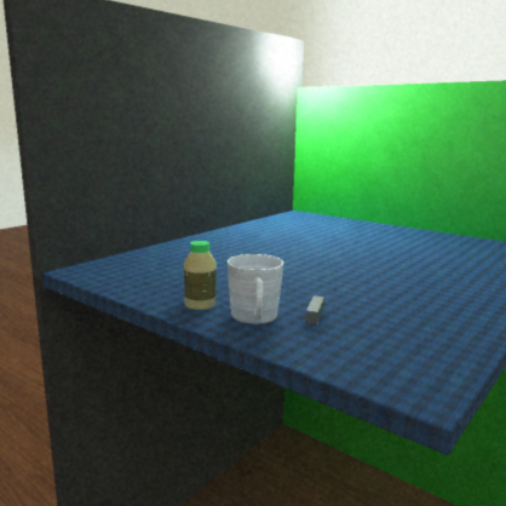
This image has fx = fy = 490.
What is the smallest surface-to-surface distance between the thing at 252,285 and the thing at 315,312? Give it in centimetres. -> 4.4
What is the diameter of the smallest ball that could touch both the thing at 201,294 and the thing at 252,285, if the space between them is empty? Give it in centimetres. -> 3.0
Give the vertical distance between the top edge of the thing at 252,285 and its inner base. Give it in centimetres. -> 8.4
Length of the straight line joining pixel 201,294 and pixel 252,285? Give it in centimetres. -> 10.5
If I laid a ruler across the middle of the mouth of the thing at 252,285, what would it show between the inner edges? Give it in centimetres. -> 8.2
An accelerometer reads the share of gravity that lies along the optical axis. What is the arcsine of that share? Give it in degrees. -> 15
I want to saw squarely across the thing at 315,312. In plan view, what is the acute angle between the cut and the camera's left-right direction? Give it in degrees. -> 16
